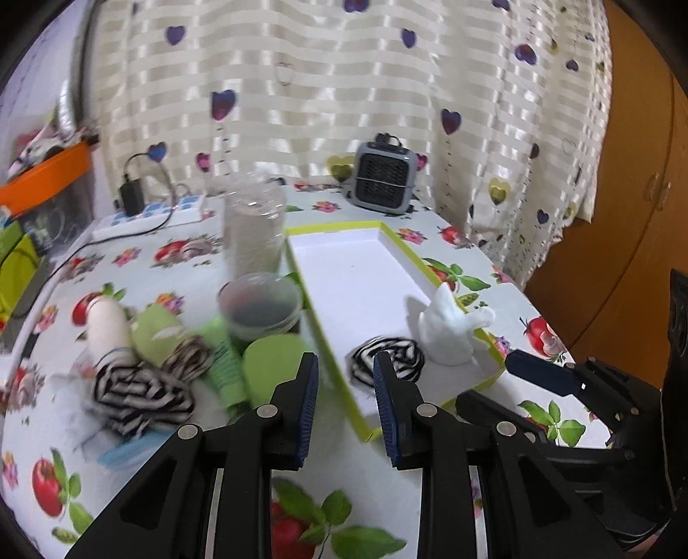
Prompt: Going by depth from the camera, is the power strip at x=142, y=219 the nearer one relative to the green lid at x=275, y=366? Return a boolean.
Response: false

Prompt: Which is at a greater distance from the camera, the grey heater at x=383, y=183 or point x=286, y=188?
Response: point x=286, y=188

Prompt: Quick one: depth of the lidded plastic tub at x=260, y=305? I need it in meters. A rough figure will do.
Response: approximately 0.21 m

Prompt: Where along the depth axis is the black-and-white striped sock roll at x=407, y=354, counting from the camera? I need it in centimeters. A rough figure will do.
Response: approximately 22 cm

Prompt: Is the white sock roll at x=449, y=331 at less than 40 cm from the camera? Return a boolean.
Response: true

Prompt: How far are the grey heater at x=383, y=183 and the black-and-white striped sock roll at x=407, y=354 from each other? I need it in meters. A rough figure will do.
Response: approximately 0.35 m

